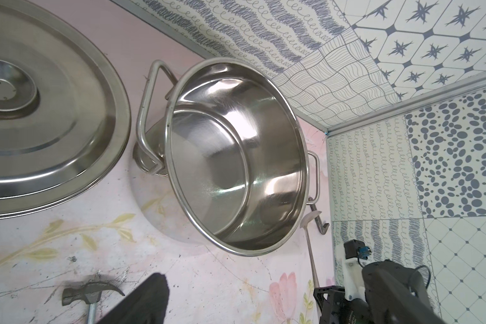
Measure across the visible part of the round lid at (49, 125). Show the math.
Real size ≈ 25.4 cm
Opposite edges: (49, 13), (49, 206)
Size in pixels = 206 − 13 = 193 px
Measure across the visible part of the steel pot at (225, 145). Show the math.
Real size ≈ 24.8 cm
Opposite edges: (208, 239), (250, 66)
Size in pixels = √((250 − 208)² + (239 − 66)²) = 178 px
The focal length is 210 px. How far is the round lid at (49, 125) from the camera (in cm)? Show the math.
Depth = focal length × real size / size in pixels = 210 × 25.4 / 193 = 27.6 cm
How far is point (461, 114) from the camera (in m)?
0.612
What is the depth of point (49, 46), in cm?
29.5
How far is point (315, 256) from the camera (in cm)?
64.4
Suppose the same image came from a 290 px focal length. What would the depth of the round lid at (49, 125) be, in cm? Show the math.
Depth = focal length × real size / size in pixels = 290 × 25.4 / 193 = 38.2 cm
